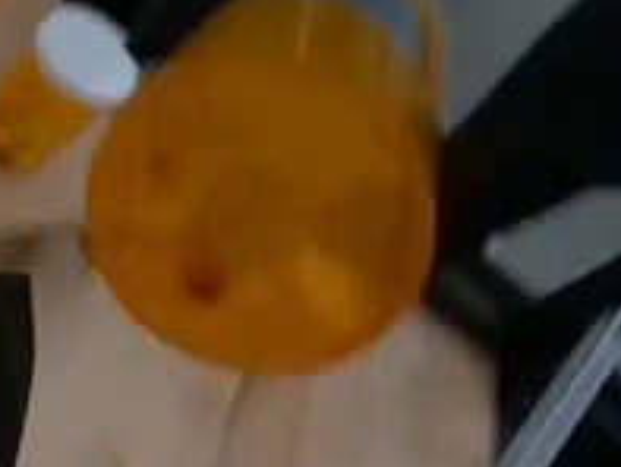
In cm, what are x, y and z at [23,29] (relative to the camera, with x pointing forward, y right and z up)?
(48.3, -13.9, 9.8)

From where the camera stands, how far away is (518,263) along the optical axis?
2.446 feet

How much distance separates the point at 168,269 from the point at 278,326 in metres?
0.014

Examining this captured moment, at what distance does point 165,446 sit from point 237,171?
39.4 cm

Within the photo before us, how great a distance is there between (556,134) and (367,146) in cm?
3.6

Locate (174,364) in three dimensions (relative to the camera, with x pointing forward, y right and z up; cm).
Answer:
(51.5, -6.8, -6.5)

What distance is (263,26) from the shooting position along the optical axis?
117mm

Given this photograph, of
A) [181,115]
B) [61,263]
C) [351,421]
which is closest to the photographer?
[181,115]

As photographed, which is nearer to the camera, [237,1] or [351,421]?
[237,1]

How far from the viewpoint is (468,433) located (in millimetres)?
667

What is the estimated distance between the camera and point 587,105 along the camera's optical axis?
0.135 metres

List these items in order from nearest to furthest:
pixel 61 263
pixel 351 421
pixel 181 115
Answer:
pixel 181 115 → pixel 61 263 → pixel 351 421

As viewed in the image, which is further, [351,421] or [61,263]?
[351,421]

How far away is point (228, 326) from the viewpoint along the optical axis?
0.121 meters

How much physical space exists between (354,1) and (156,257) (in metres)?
0.041

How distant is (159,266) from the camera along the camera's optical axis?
11.8 centimetres

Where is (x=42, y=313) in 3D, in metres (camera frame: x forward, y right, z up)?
(0.472, -0.124, -0.037)

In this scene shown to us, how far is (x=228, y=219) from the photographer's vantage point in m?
0.115

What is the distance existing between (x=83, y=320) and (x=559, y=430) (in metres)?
0.332

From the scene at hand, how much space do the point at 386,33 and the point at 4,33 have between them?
1.270 ft

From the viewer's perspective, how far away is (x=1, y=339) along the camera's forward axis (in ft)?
0.309

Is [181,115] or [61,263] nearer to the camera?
[181,115]

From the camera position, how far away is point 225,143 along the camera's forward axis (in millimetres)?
111
